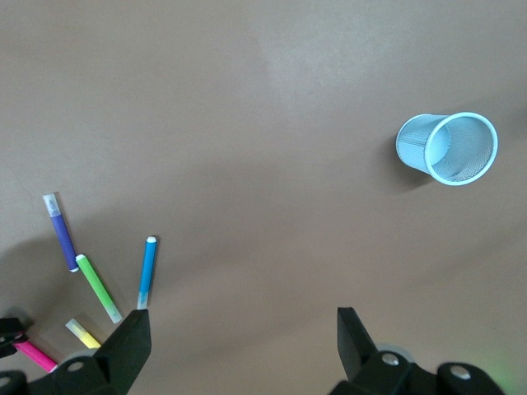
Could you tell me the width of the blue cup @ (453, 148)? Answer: 8.6 cm
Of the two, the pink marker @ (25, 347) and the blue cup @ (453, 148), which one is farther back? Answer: the pink marker
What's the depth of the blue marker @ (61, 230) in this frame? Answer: 50.1 cm
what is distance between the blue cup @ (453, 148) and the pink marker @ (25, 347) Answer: 78.4 cm
